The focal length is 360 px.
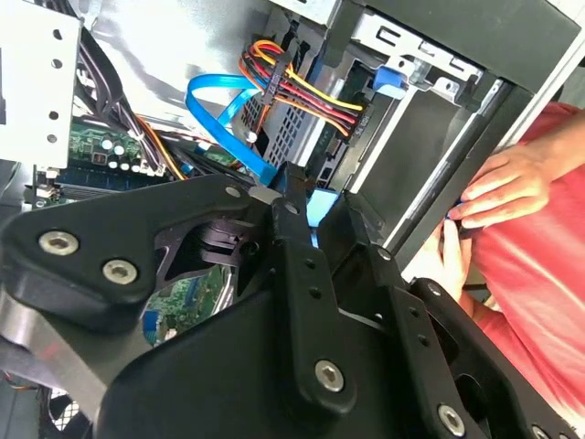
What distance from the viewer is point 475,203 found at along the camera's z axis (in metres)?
0.463

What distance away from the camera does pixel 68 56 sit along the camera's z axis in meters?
0.128

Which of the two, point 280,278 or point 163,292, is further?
point 163,292

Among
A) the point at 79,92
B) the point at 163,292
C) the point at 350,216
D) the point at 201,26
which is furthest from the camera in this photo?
the point at 163,292

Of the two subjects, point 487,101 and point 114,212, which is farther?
point 487,101

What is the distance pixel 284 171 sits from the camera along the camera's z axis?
0.147 meters

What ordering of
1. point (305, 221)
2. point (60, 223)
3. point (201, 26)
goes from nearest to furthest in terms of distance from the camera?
1. point (60, 223)
2. point (305, 221)
3. point (201, 26)

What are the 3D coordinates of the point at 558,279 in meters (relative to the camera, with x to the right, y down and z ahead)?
(0.448, 0.103, 0.599)

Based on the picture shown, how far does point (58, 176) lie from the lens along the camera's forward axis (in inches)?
11.12

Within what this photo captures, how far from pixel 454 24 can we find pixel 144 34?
0.728 ft

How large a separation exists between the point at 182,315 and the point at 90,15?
344mm

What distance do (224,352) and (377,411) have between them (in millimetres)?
31

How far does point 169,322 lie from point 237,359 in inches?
16.53

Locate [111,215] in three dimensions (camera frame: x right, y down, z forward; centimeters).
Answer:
(-3.9, -0.1, 7.8)

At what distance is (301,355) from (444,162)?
19.0cm

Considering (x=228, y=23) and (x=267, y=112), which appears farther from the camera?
(x=228, y=23)

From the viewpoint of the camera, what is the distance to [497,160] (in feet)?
1.562

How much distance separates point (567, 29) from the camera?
0.595ft

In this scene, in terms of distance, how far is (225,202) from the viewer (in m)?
0.102

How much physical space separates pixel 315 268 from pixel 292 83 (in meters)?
0.117

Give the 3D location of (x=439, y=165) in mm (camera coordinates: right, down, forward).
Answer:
(91, -32, 221)

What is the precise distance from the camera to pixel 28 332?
0.063 metres

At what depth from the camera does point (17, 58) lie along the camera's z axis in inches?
4.89
